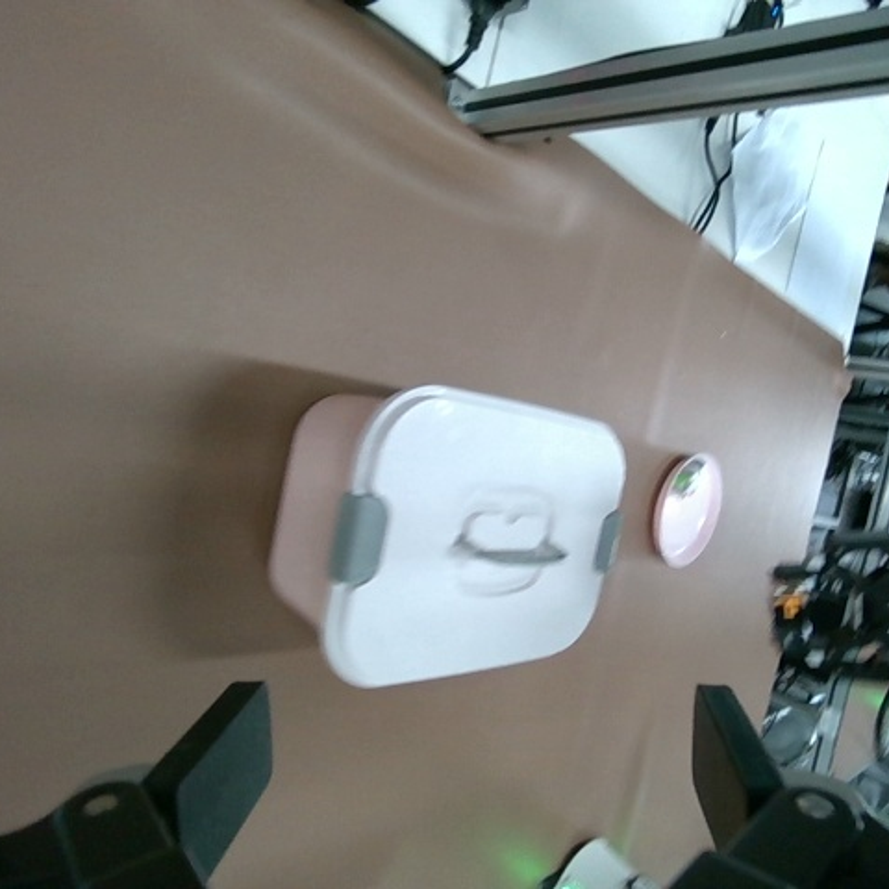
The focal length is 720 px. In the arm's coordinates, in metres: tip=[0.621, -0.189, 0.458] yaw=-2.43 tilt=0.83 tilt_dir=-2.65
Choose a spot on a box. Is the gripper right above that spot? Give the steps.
Box: at (465, 538)
Spot straight below the gripper: (1, 440)
Offset right in the picture ≈ 0.271 m
Offset up in the picture ≈ -0.112 m
Picture right, in the arm's axes = (cos(yaw), sin(yaw)) = (cos(-2.43), sin(-2.43)) = (-0.757, -0.653)
Picture up, in the arm's axes = (-sin(yaw), cos(yaw)) = (0.653, -0.757)
Move = offset right × picture right + offset up × picture up = 0.271 × (-0.757, -0.653) + (-0.112) × (0.653, -0.757) = (-0.278, -0.092) m
New position = tip + move = (0.621, -0.189) + (-0.278, -0.092) = (0.343, -0.281) m
Distance to move = √((-0.278)² + (-0.092)²) = 0.293 m
Lined up (within 0.02 m)? 0.293 ≥ 0.02, so no
